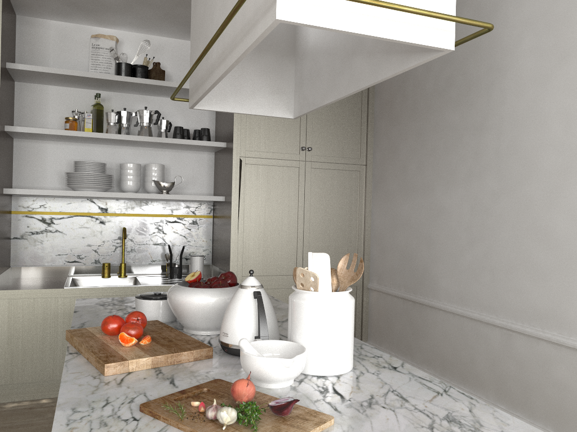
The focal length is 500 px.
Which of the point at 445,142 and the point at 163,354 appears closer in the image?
the point at 163,354

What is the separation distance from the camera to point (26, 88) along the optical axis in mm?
3300

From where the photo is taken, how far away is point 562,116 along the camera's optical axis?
218cm

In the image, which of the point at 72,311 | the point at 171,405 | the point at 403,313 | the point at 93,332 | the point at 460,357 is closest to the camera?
the point at 171,405

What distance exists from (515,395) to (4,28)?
336 cm

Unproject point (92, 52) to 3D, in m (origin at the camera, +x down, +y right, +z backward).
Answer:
(-1.10, -1.31, -3.34)

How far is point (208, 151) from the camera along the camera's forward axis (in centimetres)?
368

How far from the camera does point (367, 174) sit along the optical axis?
3.63 m

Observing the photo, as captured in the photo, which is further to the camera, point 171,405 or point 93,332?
point 93,332

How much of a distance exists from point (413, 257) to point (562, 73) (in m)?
1.38

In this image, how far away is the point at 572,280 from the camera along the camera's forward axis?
2110 mm

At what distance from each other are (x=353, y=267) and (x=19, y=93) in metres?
2.90

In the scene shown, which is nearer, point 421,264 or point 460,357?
point 460,357

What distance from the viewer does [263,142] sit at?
3371mm

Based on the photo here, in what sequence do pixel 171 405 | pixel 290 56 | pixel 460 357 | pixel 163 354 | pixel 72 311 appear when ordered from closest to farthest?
pixel 171 405, pixel 163 354, pixel 290 56, pixel 460 357, pixel 72 311

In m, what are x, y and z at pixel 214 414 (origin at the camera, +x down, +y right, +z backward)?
(0.37, -0.14, -0.93)

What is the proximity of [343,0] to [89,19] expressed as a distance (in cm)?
289

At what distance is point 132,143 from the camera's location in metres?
3.38

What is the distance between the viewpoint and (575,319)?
2095 mm

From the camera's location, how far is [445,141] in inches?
114

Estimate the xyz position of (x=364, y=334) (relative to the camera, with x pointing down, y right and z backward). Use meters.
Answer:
(0.87, 0.56, -3.65)

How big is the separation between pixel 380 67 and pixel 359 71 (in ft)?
0.37

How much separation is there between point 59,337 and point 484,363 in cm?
237
